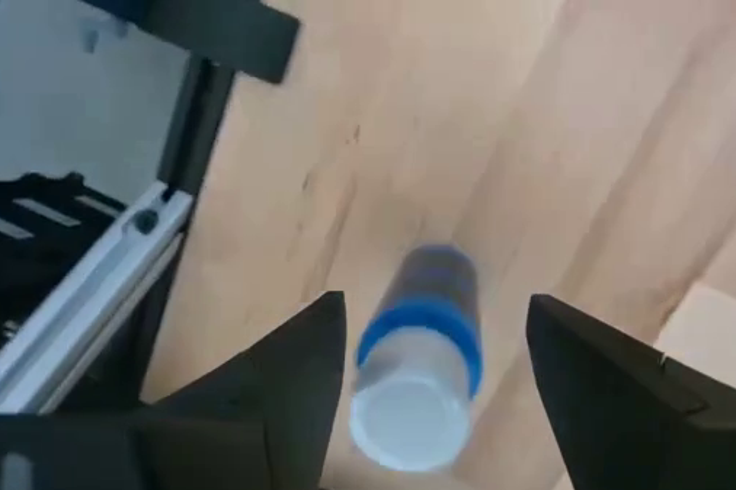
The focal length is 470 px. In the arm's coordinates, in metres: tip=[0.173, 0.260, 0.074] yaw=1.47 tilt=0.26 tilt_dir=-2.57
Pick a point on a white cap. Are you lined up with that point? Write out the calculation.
White cap: at (418, 362)
Spot straight below the gripper: (444, 344)
Gap right in the image ≈ -0.004 m
Gap up in the image ≈ 0.003 m
Image right, in the arm's axes = (cos(yaw), sin(yaw)) = (cos(1.47), sin(1.47)) = (0.101, 0.995)
Image up, in the arm's axes = (-sin(yaw), cos(yaw)) = (-0.995, 0.101)
Move = gap right × image right + gap up × image up = -0.004 × (0.101, 0.995) + 0.003 × (-0.995, 0.101) = (-0.003, -0.004) m
Goal = tip + move = (0.173, 0.260) + (-0.003, -0.004) = (0.170, 0.256) m
Length of the move = √((-0.003)² + (-0.004)²) = 0.005 m
Lined up (within 0.02 m)? 0.005 < 0.02, so yes
